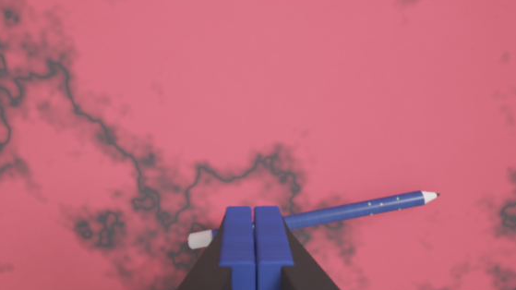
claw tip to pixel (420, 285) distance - 10.3 centimeters
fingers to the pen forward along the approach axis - 3.2 centimeters
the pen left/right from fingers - right 4.0 centimeters
